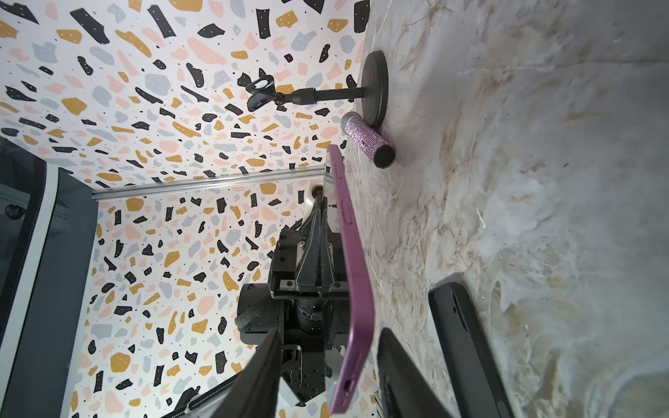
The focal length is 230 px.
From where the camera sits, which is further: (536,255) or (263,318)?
(263,318)

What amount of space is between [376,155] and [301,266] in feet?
0.692

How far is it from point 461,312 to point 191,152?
0.831 meters

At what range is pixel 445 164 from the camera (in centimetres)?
23.7

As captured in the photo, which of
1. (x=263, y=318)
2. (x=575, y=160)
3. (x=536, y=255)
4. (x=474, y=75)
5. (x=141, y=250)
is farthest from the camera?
(x=141, y=250)

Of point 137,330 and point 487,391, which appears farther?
point 137,330

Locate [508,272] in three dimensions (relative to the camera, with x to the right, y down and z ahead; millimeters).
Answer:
(130, 45, 171)

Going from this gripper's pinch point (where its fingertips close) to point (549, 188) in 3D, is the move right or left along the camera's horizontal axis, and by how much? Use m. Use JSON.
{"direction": "right", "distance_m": 0.128}

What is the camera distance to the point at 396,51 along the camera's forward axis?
32.6cm

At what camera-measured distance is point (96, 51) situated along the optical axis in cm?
46.2

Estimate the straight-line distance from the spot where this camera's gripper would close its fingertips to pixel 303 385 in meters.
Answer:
0.266

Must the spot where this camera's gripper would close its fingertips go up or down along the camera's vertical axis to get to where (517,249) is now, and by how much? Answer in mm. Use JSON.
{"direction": "up", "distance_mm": 23}

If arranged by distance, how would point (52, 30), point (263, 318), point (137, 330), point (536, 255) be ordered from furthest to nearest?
point (137, 330) → point (52, 30) → point (263, 318) → point (536, 255)

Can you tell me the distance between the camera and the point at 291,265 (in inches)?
9.73

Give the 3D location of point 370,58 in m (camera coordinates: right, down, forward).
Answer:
(0.067, -0.235, 0.397)

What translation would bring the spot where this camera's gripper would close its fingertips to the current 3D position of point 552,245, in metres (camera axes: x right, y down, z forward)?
(0.131, -0.029, 0.043)

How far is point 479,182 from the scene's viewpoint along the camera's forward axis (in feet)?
0.627

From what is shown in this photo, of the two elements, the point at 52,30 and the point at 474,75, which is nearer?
the point at 474,75

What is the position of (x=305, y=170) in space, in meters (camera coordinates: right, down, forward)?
(-0.100, -0.135, 0.935)

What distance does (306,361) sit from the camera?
0.296 m

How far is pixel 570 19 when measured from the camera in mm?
118

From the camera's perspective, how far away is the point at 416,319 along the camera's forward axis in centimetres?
34.6

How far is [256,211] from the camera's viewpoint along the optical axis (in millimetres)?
905

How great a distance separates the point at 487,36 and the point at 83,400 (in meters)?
1.216

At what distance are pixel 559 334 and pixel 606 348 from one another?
0.92 inches

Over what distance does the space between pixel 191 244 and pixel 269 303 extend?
71.5cm

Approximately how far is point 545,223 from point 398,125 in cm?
23.5
